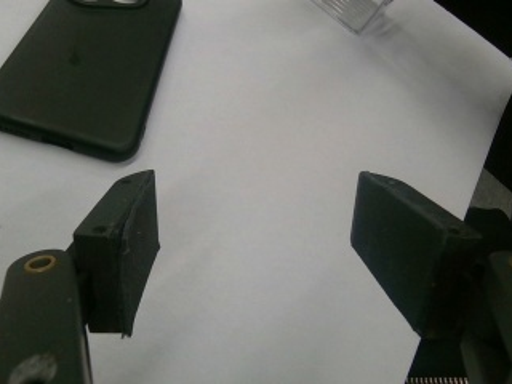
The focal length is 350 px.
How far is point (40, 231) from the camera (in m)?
0.152
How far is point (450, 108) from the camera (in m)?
0.339
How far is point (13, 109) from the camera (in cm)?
16.7
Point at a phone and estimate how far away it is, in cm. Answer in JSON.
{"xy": [69, 93], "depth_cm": 18.2}
